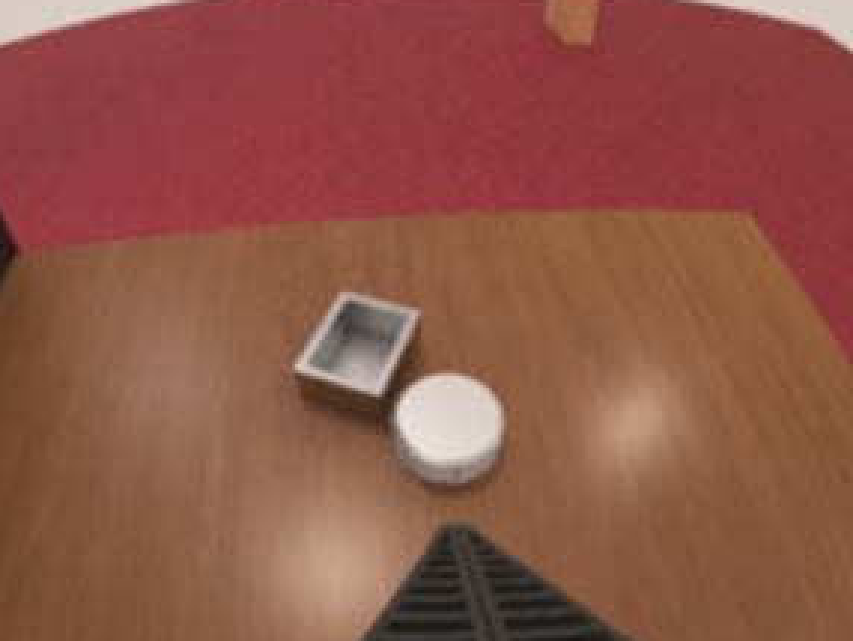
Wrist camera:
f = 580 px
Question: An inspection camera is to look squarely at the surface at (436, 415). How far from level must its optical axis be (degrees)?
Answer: About 90°

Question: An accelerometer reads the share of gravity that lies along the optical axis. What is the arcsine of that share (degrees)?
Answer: About 47°

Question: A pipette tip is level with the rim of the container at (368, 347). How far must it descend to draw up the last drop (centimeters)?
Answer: About 3 cm

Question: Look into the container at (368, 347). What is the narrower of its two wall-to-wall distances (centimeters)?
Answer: About 6 cm

